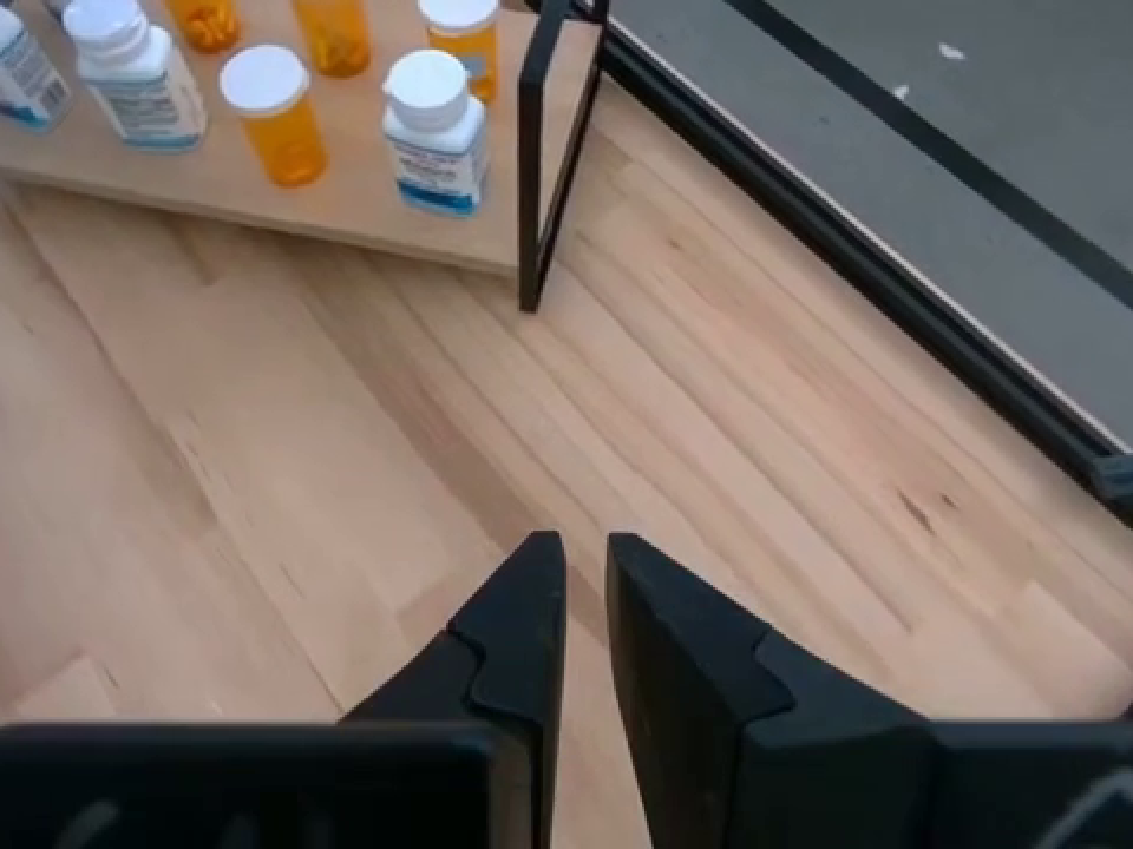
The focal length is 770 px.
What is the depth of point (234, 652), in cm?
39.9
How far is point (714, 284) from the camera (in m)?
0.48
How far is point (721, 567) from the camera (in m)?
0.41
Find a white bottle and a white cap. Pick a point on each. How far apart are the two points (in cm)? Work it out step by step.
White bottle: pixel (437, 116), depth ≈ 37.7 cm
White cap: pixel (265, 79), depth ≈ 40.4 cm
Gap in the image plane ≈ 9.9 cm
Depth gap = 40.4 − 37.7 = 2.7 cm
Distance = √(gap in the image plane² + depth gap²) = √(9.9² + 2.7²) = 10.3 cm
